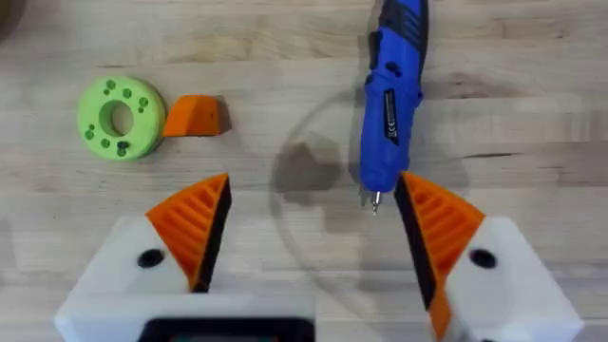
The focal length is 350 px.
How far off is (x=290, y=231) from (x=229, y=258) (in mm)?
75

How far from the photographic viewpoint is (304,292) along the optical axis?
38.3cm

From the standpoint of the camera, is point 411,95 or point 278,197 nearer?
point 411,95

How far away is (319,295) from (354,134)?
18.1 cm

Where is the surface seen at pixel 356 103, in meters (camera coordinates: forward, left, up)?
(0.360, -0.050, 0.065)

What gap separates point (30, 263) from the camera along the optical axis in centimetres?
40.4

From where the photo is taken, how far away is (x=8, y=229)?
0.402 metres

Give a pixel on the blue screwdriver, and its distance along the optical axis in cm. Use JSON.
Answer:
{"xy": [389, 95], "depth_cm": 31.6}

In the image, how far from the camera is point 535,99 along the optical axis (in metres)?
0.348

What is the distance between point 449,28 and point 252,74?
206 mm

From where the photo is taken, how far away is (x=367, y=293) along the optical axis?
0.378 m

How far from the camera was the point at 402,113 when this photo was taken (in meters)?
0.319

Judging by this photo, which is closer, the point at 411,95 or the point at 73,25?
the point at 411,95

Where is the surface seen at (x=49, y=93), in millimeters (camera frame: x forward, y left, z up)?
(384, 286, 80)

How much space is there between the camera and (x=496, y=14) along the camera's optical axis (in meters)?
0.344

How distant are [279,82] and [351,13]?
0.101 metres

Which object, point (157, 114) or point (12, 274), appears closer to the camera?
point (157, 114)

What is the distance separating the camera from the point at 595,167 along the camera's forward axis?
34.9cm
